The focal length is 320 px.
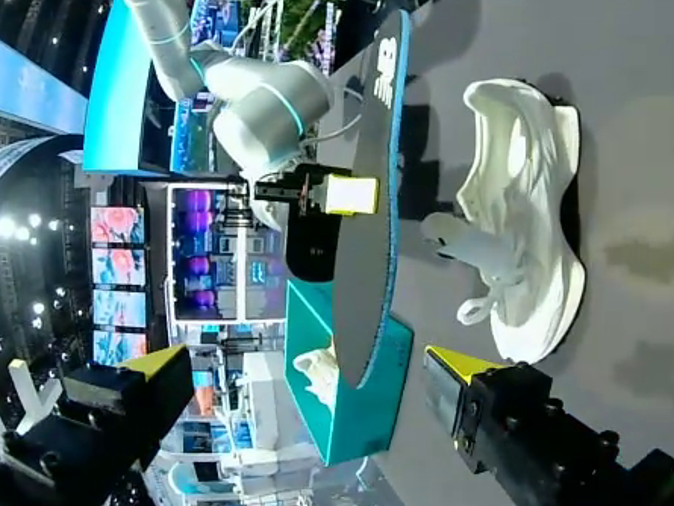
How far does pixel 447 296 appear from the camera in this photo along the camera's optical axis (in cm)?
46.8

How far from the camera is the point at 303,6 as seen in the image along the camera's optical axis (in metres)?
2.048

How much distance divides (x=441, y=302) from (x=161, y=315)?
6.407m

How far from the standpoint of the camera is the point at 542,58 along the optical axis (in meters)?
0.268

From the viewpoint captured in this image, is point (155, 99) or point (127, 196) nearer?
point (155, 99)

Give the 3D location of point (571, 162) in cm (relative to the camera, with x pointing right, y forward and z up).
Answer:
(24.1, 25.3, 8.7)

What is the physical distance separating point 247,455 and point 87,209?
5.214 metres

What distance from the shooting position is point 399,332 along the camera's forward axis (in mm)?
545

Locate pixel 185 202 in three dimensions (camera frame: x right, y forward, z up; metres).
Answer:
(-2.896, 5.615, 0.954)

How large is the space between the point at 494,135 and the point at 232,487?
5.573m

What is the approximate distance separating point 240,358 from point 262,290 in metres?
1.471

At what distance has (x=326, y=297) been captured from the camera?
2.327ft

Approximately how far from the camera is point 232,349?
19.285 ft

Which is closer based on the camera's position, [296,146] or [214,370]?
[296,146]

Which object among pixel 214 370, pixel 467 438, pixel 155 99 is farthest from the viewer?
pixel 214 370

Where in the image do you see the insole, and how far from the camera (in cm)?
[371, 268], 19.0 cm

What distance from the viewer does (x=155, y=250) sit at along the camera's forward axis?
18.010 ft

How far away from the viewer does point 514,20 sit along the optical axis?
28.9cm
